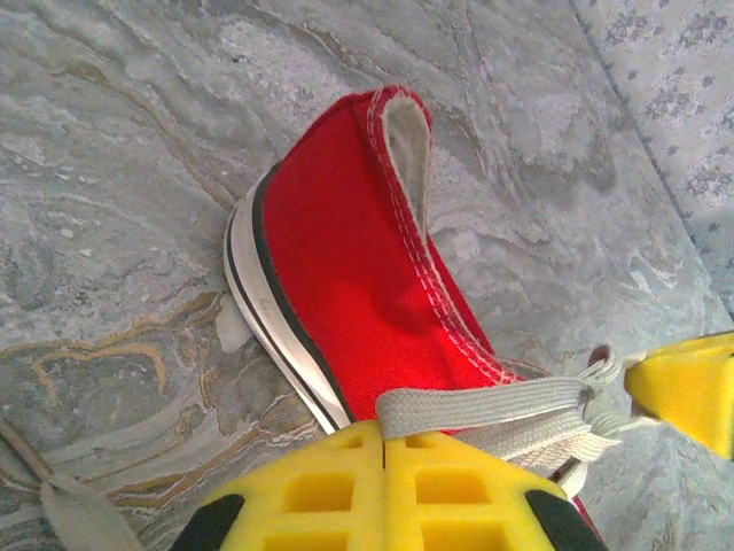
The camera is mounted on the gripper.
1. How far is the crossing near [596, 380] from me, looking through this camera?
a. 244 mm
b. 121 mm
b
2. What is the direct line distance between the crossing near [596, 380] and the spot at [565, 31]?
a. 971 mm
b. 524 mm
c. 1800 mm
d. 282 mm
b
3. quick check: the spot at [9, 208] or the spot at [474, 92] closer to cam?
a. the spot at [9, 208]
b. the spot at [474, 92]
a
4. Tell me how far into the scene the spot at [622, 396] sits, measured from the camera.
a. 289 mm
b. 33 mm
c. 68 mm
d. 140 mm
a
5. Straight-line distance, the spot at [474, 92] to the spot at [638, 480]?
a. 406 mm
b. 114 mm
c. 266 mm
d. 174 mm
c
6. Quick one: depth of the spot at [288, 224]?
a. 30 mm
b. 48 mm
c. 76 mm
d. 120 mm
d
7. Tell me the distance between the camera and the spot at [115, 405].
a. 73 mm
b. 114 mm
b
